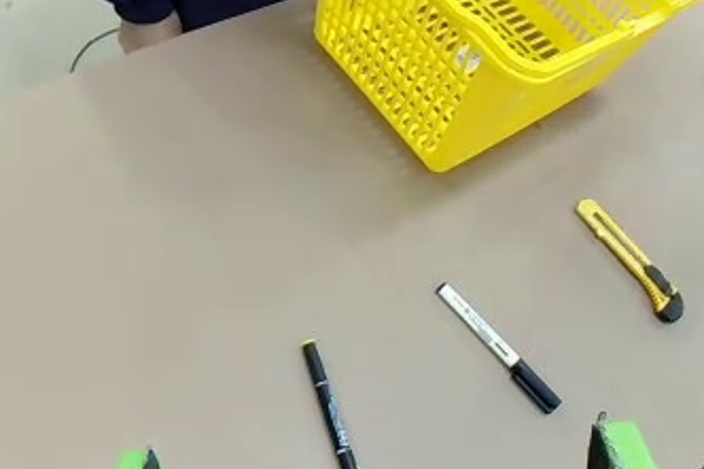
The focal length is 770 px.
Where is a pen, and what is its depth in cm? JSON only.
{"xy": [520, 370], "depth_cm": 59.6}
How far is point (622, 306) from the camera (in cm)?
66.8
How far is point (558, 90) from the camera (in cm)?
65.8
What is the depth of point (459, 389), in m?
0.583
